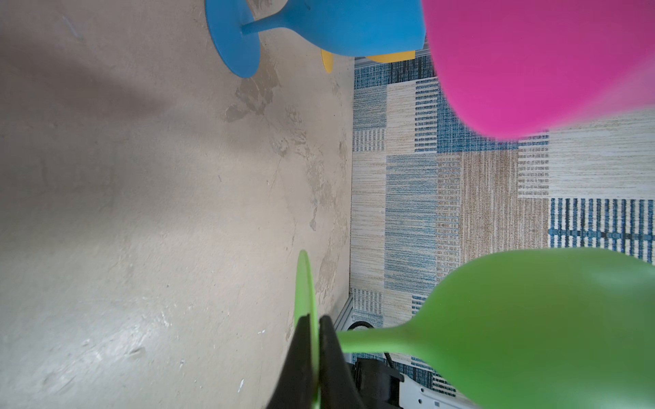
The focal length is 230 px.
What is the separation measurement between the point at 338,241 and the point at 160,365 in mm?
461

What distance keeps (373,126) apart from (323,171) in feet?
1.235

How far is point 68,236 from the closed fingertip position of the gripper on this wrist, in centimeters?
12.9

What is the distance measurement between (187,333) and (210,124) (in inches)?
6.32

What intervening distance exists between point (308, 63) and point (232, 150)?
248 mm

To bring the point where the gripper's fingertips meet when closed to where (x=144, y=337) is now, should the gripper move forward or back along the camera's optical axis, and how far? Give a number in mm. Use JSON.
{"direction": "forward", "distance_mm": 56}

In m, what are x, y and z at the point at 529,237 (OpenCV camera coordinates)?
(0.562, 0.096, 0.596)

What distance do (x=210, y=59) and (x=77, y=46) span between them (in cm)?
9.5

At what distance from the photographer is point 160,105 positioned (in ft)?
0.516

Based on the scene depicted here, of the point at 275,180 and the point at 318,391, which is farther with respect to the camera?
the point at 275,180

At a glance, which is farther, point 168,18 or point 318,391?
point 168,18

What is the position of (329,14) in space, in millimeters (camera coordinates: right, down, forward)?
(11, -125, 166)

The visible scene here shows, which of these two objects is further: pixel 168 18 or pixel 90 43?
pixel 168 18

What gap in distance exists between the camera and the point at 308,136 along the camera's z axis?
39.6 cm

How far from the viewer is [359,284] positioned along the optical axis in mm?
772

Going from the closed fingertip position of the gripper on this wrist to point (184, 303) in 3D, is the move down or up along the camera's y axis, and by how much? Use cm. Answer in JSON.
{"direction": "down", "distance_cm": 2.6}

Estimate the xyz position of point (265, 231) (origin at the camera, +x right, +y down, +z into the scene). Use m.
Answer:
(-0.059, 0.038, 0.278)

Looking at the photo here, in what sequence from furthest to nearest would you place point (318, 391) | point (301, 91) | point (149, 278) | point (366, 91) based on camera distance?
1. point (366, 91)
2. point (301, 91)
3. point (149, 278)
4. point (318, 391)

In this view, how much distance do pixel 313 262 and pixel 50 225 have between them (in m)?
0.356

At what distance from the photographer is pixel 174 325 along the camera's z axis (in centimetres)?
17.0

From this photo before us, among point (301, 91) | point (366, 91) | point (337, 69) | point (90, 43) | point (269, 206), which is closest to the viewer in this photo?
point (90, 43)

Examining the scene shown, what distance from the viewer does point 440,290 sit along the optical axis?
11.1 cm

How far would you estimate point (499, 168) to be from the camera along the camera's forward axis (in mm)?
623

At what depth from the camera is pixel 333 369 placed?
0.218 ft

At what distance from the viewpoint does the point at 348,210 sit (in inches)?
26.92

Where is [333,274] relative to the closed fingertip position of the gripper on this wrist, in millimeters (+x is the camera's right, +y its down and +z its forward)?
(47, 122, 461)

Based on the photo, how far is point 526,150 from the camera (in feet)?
1.969
